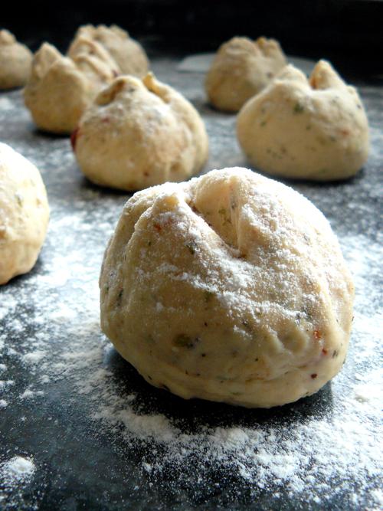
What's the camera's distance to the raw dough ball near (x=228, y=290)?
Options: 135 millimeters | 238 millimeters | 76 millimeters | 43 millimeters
238 millimeters
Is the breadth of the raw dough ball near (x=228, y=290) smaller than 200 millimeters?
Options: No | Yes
Yes
